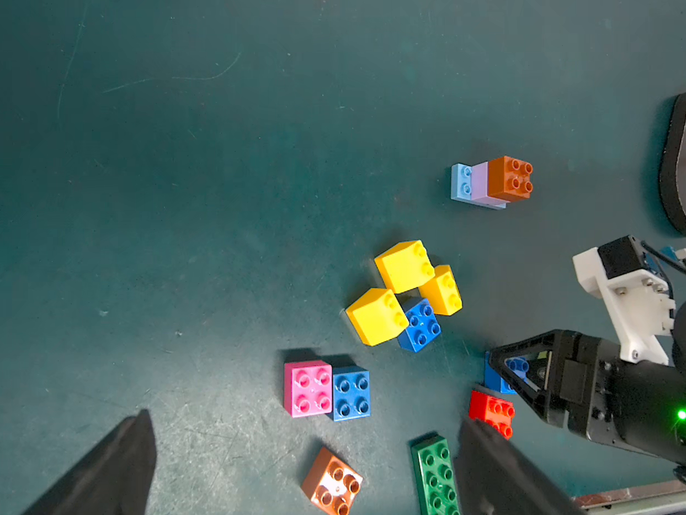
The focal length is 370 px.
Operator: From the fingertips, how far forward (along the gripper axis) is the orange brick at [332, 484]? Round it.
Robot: Approximately 10 cm.
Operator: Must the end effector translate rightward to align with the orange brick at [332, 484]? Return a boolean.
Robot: True
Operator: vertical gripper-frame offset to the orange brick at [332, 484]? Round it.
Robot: Down 18 cm.
